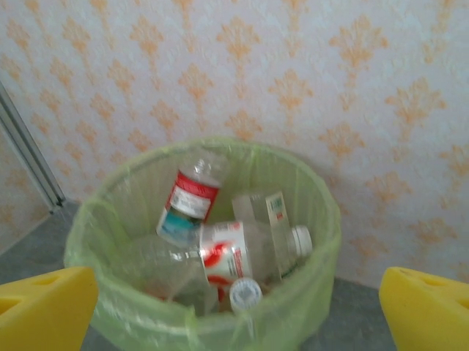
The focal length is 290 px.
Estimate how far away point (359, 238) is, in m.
0.46
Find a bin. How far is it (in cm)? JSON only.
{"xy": [122, 211], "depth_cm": 35.2}
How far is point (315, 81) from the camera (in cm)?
35.1
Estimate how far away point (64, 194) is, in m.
0.79
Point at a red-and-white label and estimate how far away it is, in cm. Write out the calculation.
Position in the image: (223, 251)
Endpoints: (202, 259), (246, 250)
Span in pixels = √((246 - 202)² + (259 - 250)²) = 45 px
Real span ≈ 4.8 cm
Distance from the camera = focal length × real span / span in pixels = 290 × 4.8 / 45 = 30.9 cm
